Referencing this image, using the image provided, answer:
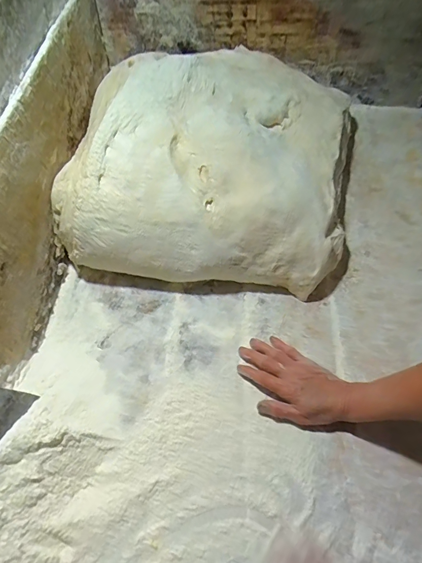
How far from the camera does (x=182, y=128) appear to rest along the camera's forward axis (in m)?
0.619

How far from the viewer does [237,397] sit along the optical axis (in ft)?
1.823

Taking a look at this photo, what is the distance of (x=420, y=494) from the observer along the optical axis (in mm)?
487

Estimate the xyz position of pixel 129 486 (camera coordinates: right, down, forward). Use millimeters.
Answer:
(-107, 268, 494)

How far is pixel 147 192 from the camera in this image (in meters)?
0.568

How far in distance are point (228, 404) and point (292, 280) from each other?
8.53 inches

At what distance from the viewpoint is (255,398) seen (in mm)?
555

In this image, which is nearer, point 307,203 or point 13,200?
point 13,200

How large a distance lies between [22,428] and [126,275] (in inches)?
10.90

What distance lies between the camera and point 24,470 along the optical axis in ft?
1.492

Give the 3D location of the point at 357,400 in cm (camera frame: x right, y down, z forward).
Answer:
(19.0, 15.4, 48.9)

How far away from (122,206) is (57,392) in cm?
28.2

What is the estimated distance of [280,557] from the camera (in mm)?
447

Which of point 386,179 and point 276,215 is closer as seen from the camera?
point 276,215

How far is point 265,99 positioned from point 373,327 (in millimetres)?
438

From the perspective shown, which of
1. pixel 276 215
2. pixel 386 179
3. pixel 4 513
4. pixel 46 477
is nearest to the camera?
pixel 4 513

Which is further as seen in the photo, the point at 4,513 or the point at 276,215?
the point at 276,215

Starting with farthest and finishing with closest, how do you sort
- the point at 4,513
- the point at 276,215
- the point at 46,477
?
the point at 276,215
the point at 46,477
the point at 4,513

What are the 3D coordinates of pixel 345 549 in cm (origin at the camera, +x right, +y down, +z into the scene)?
(16.4, 32.7, 45.9)

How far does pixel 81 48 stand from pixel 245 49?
317 millimetres

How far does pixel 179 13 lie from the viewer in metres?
0.728

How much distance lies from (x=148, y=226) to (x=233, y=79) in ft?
1.157

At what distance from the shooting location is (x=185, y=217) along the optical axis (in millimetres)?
560
